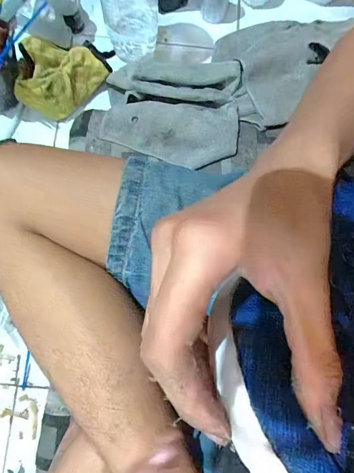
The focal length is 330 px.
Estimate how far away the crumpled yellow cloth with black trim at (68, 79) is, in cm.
52.9
